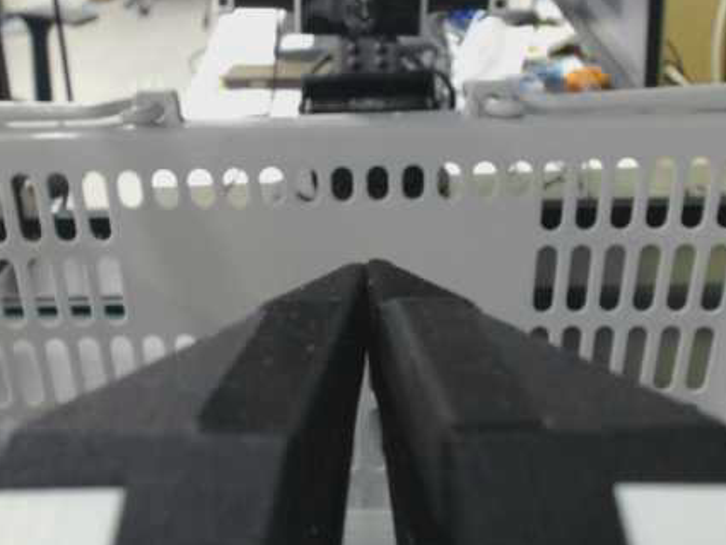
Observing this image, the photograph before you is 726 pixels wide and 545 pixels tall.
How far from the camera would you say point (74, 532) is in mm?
77

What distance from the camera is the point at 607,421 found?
0.287 feet

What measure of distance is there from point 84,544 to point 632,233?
1.264ft

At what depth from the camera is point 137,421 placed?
3.48 inches

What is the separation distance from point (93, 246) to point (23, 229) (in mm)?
29

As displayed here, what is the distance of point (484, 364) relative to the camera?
0.337 feet

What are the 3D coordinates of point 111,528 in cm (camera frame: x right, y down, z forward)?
(-1.8, 1.8, 7.8)

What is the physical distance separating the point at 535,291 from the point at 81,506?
376mm

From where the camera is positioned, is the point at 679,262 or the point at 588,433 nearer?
the point at 588,433

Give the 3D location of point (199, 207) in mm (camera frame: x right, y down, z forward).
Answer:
(-64, -25, 434)

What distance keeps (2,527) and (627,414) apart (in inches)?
1.87

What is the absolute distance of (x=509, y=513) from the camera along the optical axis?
0.259ft

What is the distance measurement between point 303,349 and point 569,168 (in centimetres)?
33.5

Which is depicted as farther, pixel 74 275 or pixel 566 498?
pixel 74 275

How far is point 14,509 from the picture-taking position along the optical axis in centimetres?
7.8

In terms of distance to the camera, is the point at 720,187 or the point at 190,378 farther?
the point at 720,187

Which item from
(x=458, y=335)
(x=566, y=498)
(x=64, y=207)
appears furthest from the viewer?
(x=64, y=207)

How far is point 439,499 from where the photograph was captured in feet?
0.30

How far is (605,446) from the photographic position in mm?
83

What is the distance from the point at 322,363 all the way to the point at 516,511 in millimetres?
32

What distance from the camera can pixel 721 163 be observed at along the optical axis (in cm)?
43.4

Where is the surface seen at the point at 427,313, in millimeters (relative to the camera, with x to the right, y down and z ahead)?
(7, 5, 122)

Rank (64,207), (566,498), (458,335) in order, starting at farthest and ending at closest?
(64,207) → (458,335) → (566,498)
